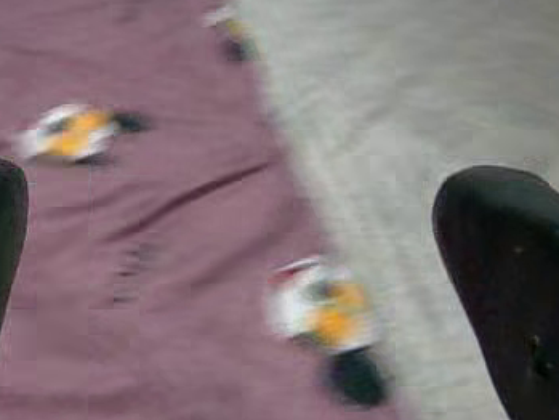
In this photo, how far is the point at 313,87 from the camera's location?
819mm

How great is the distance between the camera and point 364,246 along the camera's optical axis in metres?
0.62

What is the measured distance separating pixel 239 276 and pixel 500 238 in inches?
18.08

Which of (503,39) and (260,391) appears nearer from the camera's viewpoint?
(260,391)

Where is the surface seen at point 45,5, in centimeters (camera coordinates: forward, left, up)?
(84.9, 32.0, 28.0)

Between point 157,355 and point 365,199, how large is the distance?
11.34 inches

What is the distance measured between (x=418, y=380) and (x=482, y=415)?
0.05 metres

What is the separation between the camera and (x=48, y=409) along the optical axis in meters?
0.43

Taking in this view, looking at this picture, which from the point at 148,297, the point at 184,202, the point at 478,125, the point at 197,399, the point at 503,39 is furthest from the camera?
the point at 503,39

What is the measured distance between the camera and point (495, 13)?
1043 mm

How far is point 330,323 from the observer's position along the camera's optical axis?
20.54 inches

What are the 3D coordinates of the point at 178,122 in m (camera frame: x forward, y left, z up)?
(0.698, 0.109, 0.094)

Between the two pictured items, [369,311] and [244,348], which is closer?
[244,348]

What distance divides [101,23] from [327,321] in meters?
0.53

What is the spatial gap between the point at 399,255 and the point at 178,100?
298 millimetres

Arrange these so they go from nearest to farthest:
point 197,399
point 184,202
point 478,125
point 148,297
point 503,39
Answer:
point 197,399
point 148,297
point 184,202
point 478,125
point 503,39

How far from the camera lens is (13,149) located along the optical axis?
62.7 cm

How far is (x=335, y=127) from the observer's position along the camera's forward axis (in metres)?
0.76

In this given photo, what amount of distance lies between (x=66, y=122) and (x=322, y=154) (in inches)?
10.92

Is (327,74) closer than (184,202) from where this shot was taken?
No

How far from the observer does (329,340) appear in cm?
50.7

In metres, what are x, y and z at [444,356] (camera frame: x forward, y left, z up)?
(0.537, -0.126, -0.112)

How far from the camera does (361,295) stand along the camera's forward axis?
1.882 ft
